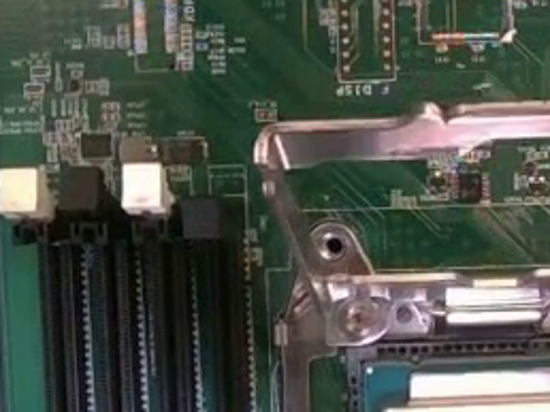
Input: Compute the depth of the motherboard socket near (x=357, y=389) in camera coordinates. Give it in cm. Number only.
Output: 15.6
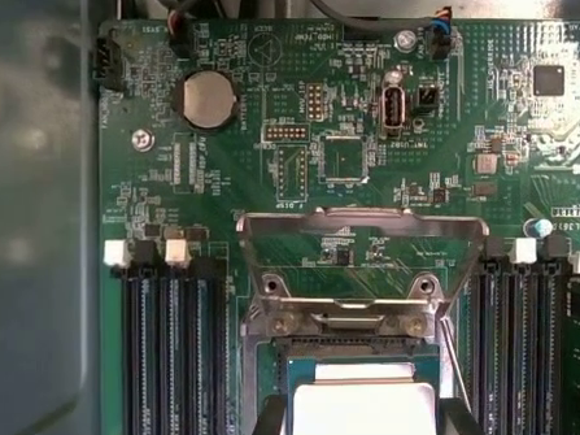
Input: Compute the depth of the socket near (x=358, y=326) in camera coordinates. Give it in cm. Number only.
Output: 17.8
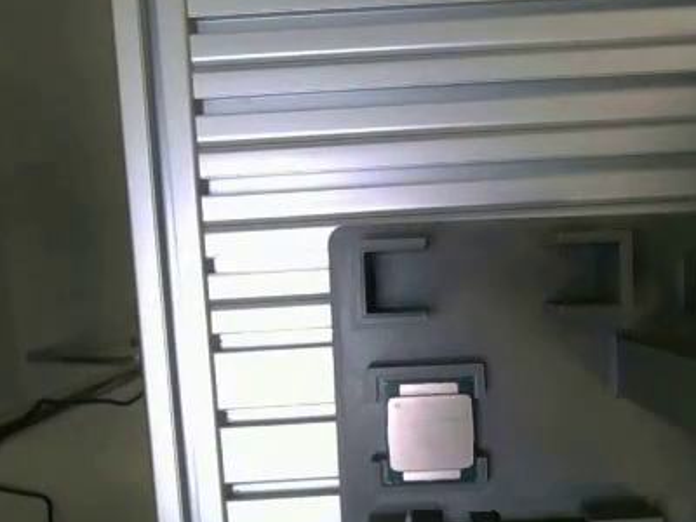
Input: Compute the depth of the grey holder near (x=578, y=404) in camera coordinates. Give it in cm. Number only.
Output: 33.1
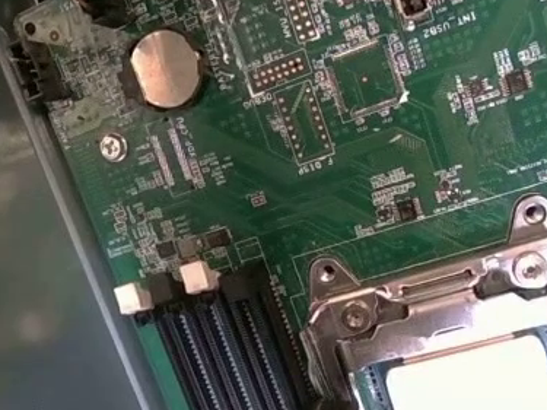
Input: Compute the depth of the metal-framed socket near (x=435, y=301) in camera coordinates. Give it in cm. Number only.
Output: 14.9
